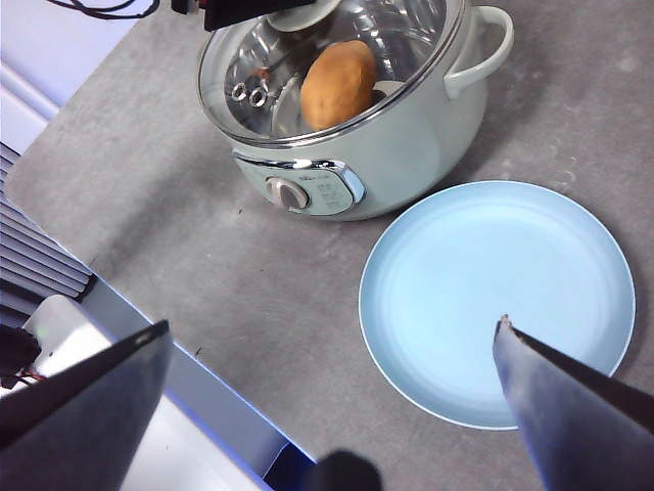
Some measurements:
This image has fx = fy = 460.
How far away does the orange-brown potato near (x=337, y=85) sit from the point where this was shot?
40.7 cm, roughly.
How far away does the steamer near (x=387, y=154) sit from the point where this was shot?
35.9 cm, roughly.
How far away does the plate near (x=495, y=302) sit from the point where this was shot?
36.8 cm, roughly.
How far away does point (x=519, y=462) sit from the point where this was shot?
31.8 cm, roughly.
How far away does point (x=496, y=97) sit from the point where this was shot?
46.0 cm, roughly.
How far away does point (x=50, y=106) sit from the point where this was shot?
136.2 cm, roughly.
